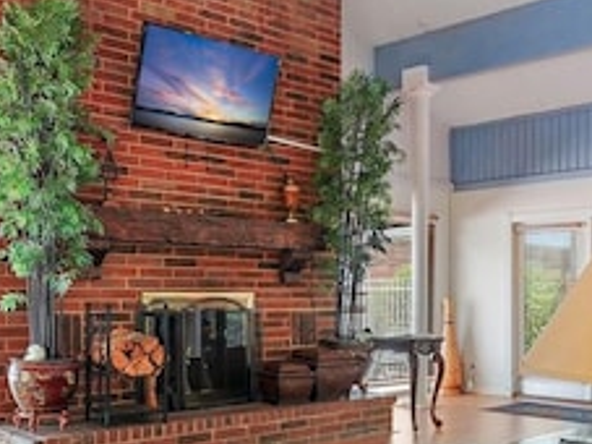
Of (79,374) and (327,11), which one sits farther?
(327,11)

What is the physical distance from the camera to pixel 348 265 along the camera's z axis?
6.13 m

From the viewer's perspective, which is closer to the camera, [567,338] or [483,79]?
[567,338]

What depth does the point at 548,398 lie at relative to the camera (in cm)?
808

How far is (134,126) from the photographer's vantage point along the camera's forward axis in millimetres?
5192

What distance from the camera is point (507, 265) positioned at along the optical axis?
8621 mm

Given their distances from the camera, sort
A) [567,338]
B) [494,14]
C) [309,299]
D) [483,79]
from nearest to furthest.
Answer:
[567,338]
[309,299]
[494,14]
[483,79]

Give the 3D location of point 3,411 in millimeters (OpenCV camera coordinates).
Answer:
(-1669, 1086, 4519)

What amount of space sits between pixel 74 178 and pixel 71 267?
49 cm

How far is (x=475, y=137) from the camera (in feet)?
29.8

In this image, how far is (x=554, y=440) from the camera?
138 inches

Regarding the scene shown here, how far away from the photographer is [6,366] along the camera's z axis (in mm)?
4544

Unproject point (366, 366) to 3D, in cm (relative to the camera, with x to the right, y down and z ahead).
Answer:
(51, 106, 587)

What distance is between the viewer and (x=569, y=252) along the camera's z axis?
8316mm

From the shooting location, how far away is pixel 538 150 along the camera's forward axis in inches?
337

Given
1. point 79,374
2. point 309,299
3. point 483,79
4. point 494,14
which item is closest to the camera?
point 79,374

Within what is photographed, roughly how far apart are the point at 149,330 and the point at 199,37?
1957mm

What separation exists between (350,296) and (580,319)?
5.07 meters

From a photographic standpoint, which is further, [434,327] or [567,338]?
[434,327]

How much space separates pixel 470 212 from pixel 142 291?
4.92 meters

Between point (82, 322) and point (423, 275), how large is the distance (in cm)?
403

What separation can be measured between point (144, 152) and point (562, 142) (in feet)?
15.9

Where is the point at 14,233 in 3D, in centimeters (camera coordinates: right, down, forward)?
(-157, 8, 449)
